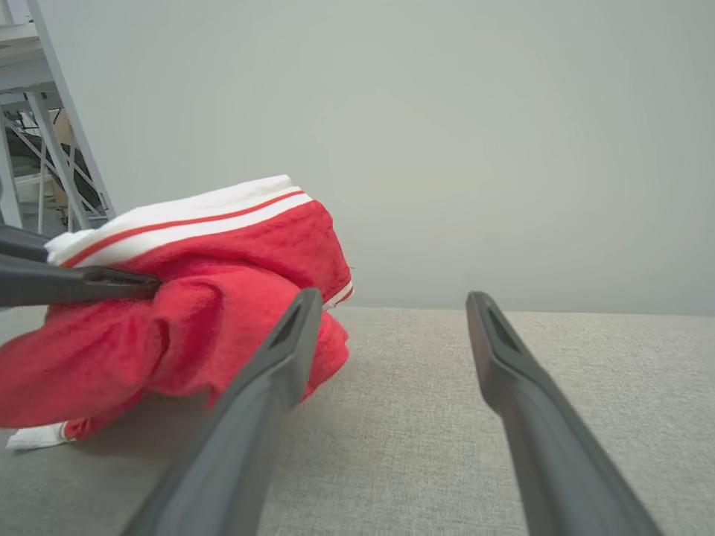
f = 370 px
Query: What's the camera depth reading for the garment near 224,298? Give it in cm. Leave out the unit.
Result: 16.4
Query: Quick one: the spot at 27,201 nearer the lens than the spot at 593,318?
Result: Nope
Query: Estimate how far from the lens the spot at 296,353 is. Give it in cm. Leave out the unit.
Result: 8.4
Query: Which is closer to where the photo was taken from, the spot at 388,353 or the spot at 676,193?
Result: spot at 388,353
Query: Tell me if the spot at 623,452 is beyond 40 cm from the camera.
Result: Nope
